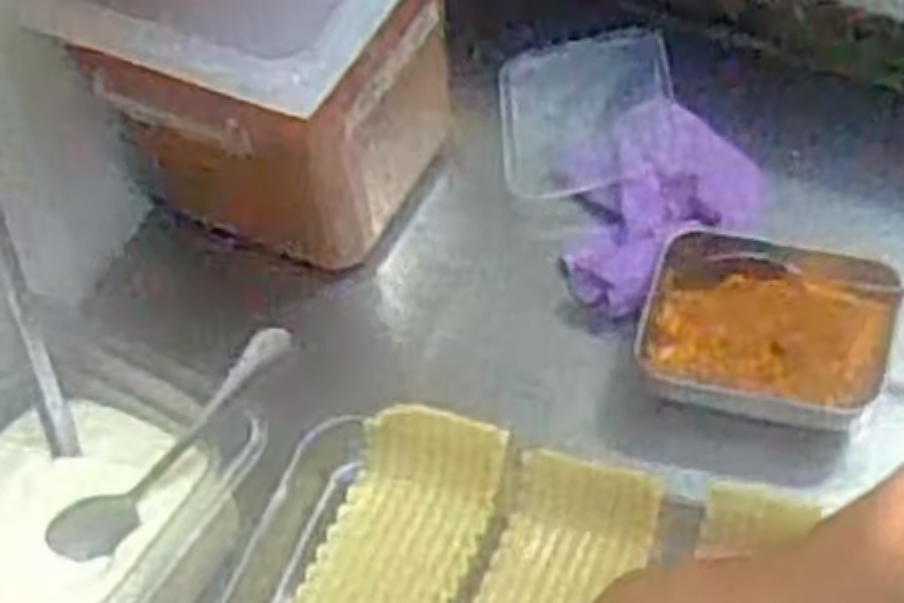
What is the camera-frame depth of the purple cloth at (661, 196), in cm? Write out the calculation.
Opposite edges: (719, 133), (580, 304)
True size parallel to the image plane: about 13.2 cm
Size in the image = sqrt((719 - 580)^2 + (304 - 133)^2) = 220 px
Focal length: about 1400 px
Distance from the camera = focal length * true size / size in the image = 1400 * 13.2 / 220 = 84.0 cm
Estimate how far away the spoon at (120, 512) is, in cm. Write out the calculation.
Opposite edges: (55, 554), (291, 338)
True size parallel to the image plane: about 16.1 cm
Size in the image = sqrt((291 - 55)^2 + (554 - 338)^2) = 320 px
Distance from the camera = focal length * true size / size in the image = 1400 * 16.1 / 320 = 70.4 cm
